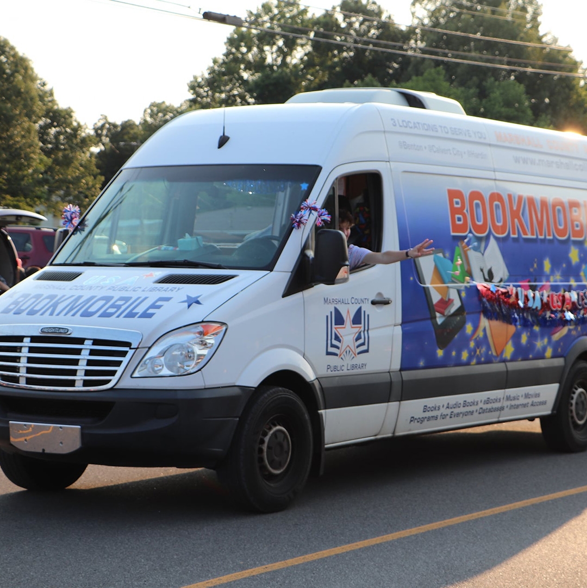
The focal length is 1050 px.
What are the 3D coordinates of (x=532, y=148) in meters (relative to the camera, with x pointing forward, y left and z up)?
(9.52, -2.16, 1.32)

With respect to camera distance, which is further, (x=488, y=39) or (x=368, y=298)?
(x=488, y=39)

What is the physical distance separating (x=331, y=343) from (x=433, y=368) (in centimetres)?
129

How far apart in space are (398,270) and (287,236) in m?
1.20

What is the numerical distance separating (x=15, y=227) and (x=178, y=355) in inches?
674

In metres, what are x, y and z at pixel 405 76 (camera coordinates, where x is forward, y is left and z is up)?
(61.38, -6.55, 12.67)

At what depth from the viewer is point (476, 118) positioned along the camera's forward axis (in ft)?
29.8

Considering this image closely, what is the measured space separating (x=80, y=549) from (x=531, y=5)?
66082 millimetres

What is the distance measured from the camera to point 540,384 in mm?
9328

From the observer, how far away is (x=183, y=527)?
6281mm

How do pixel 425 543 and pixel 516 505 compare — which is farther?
pixel 516 505

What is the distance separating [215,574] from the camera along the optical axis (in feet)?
17.4

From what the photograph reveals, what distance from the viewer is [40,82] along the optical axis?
48031mm

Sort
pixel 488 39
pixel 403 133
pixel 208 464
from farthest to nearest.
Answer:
pixel 488 39 → pixel 403 133 → pixel 208 464

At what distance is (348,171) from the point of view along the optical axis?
7.45 m

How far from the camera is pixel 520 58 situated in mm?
60656

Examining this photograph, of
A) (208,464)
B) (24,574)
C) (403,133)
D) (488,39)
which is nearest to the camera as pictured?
(24,574)

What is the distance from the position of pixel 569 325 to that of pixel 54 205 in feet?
125

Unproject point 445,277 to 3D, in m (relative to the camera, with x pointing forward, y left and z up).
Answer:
(8.30, -1.20, 0.13)

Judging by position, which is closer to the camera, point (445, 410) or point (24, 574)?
point (24, 574)

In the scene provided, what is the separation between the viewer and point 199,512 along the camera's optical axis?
6.72m

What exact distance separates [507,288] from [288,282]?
2.84 meters

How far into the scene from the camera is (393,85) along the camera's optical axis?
59250 millimetres
